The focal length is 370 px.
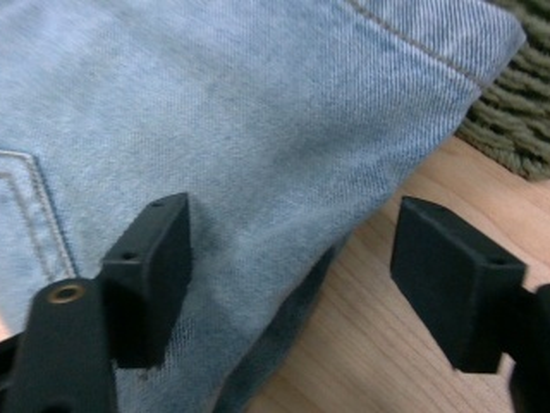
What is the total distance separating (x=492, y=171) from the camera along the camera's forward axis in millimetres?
155

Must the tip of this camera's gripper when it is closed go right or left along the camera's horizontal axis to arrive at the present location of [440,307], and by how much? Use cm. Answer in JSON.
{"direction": "right", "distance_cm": 3.2}

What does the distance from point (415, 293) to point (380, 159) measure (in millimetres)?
34

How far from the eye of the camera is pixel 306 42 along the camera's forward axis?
9.7 cm

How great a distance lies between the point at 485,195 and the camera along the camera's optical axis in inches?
5.96

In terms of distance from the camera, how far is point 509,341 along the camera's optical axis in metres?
0.070

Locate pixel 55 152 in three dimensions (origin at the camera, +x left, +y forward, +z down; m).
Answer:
(0.075, 0.124, -0.019)

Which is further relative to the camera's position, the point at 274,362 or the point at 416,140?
the point at 274,362

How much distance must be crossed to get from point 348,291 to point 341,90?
0.074 meters

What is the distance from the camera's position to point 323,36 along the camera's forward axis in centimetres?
9.6

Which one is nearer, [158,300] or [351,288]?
[158,300]

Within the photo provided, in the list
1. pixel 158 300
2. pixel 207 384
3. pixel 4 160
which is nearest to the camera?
pixel 158 300

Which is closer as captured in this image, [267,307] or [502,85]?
[267,307]

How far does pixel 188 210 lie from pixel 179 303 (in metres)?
0.024

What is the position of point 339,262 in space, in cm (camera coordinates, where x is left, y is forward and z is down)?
(-2.4, 14.2, 2.1)

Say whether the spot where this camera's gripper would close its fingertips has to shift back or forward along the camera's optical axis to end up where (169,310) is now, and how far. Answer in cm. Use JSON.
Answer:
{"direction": "back", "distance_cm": 3.3}

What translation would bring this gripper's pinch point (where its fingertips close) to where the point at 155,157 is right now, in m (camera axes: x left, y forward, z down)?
(0.040, 0.000, -0.021)

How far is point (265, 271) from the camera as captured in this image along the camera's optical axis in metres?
0.099

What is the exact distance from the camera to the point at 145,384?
0.091 metres

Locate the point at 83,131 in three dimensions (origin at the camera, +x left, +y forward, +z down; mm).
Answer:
(65, 123, -25)

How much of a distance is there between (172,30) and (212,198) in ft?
0.177

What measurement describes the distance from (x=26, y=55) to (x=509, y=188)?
7.70 inches

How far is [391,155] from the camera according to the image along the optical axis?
0.098 meters

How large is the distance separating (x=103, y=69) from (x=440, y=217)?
0.114 metres

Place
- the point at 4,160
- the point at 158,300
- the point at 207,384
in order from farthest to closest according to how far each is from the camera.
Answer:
the point at 4,160 → the point at 207,384 → the point at 158,300

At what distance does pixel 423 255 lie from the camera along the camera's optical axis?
87 millimetres

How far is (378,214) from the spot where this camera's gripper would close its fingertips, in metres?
0.052
